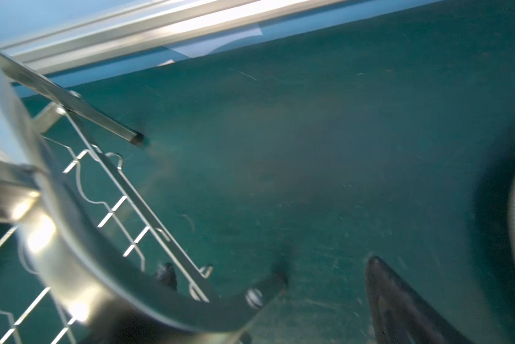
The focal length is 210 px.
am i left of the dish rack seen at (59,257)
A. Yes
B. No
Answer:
B. No
